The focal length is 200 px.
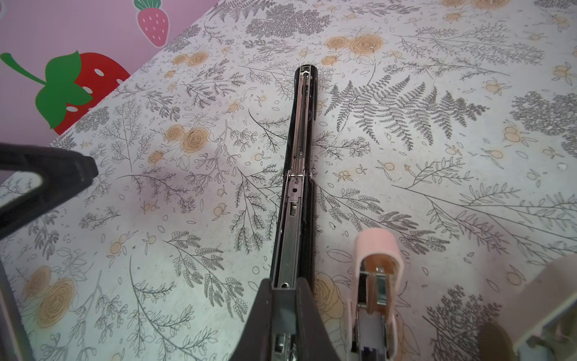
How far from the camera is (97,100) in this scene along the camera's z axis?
1.329ft

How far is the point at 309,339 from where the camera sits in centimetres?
6.1

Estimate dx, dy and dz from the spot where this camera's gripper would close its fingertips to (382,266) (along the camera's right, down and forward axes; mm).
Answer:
(50, -8, 8)

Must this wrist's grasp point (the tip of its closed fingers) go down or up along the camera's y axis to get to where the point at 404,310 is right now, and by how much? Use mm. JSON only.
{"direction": "down", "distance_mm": 38}

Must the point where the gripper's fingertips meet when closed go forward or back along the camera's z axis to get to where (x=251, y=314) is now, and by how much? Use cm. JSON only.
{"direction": "back", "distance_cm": 2.3}

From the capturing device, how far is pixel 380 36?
0.285m

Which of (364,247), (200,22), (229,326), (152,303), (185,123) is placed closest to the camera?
(364,247)

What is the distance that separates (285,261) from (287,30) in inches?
13.90

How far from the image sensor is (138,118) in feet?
1.025

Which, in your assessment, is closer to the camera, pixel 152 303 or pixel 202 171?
pixel 152 303

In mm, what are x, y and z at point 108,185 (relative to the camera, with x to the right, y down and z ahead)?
(-225, 12, 257)

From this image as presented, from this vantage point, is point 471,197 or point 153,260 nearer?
point 471,197

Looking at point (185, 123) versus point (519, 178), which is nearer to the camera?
point (519, 178)

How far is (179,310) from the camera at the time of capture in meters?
0.169

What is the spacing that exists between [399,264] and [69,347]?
0.272m

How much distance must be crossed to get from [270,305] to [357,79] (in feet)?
0.846

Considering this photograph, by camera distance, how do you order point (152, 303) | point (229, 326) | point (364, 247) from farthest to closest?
point (152, 303), point (229, 326), point (364, 247)

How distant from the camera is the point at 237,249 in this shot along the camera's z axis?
184 millimetres

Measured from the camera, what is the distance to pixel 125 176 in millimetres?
258

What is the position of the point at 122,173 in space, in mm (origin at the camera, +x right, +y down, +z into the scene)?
(-211, -2, 262)

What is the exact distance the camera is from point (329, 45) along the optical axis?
30.1cm

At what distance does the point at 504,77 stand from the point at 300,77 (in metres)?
0.216

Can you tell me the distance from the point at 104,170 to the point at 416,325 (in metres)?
0.373

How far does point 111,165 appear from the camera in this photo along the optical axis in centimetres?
27.4

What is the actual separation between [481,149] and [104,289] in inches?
14.62

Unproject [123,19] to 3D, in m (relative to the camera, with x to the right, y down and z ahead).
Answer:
(-0.314, -0.284, 0.392)

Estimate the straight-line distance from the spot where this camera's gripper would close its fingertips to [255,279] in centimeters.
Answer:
8.4
